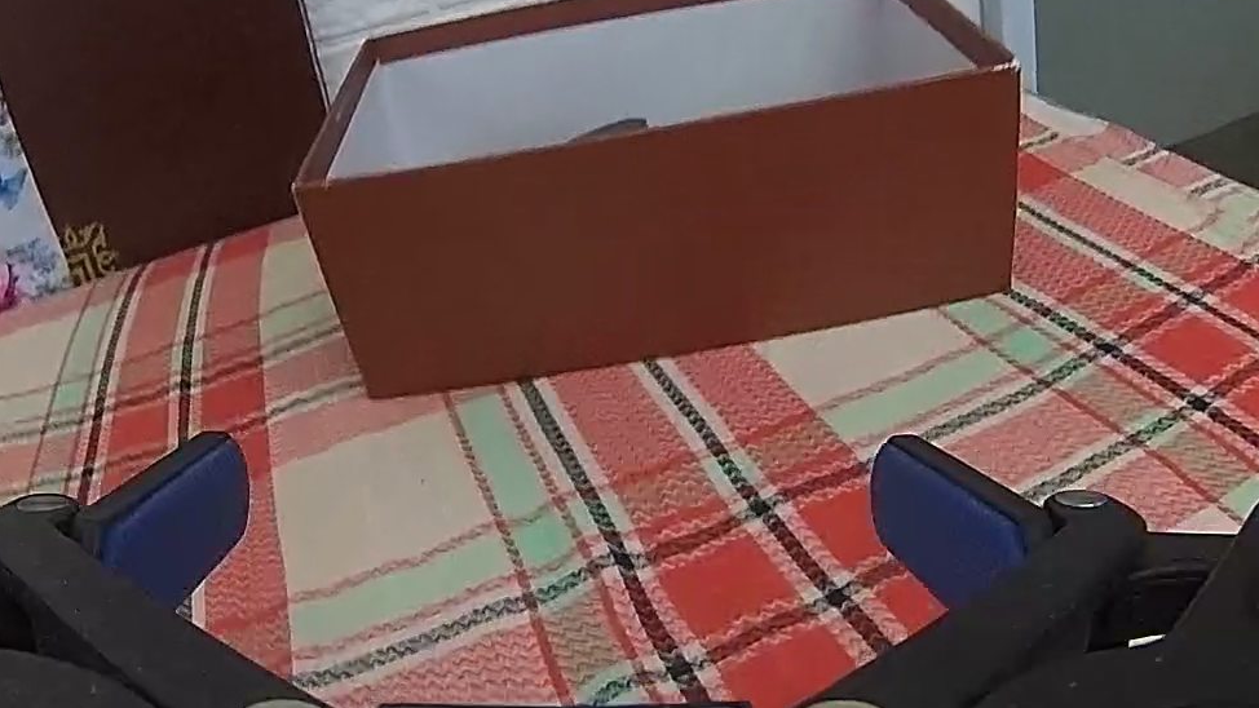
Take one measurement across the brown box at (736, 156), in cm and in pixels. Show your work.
Physical size ~ 28.1 cm
Endpoints: (307, 228), (1019, 109)
Size in the image = sqrt((1019 - 307)**2 + (228 - 109)**2) = 722 px
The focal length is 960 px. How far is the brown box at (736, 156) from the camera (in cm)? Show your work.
Distance = focal length * physical size / size in the image = 960 * 28.1 / 722 = 37.4 cm
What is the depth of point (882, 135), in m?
0.35
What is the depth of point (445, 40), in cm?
51.4
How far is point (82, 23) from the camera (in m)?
0.55
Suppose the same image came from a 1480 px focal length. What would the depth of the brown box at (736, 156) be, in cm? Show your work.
Distance = focal length * physical size / size in the image = 1480 * 28.1 / 722 = 57.6 cm
